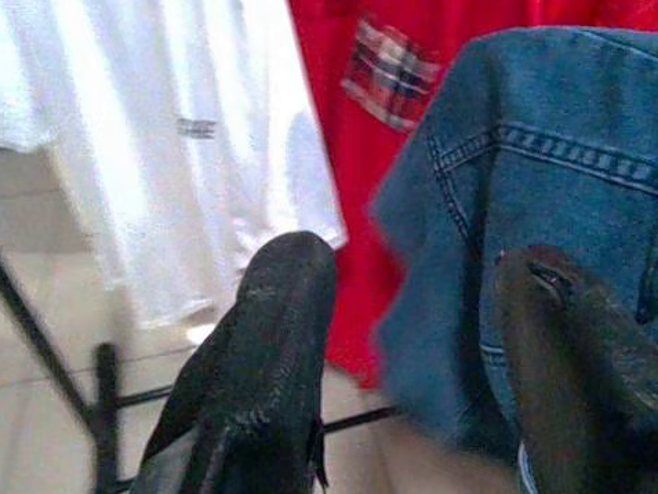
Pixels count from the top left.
Does this frame include the denim?
Answer: Yep
How much distance separates the camera from the surface at (95, 14) in inches?
Answer: Roughly 19.0 inches
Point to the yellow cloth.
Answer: Not in frame
